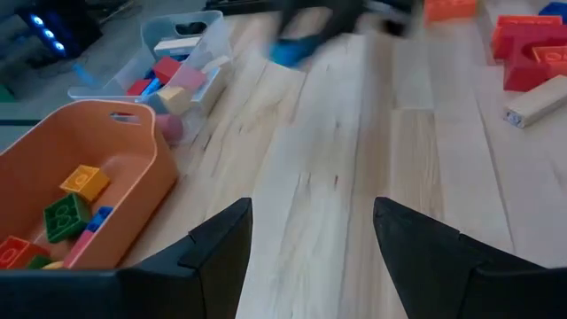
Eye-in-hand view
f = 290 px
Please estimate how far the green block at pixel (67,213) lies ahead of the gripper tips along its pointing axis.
~15.3 centimeters
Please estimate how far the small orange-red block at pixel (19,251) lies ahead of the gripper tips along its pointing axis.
~13.2 centimeters
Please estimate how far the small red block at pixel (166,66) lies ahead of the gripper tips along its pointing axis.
~31.2 centimeters
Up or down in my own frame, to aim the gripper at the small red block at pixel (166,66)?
Up
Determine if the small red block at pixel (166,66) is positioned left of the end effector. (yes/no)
Yes
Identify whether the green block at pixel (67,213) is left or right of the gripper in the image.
Left
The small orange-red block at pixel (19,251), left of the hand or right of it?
Left
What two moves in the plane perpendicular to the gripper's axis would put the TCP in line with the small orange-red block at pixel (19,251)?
26.9 centimeters left and 12.0 centimeters down
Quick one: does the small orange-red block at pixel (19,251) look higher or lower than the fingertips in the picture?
Lower
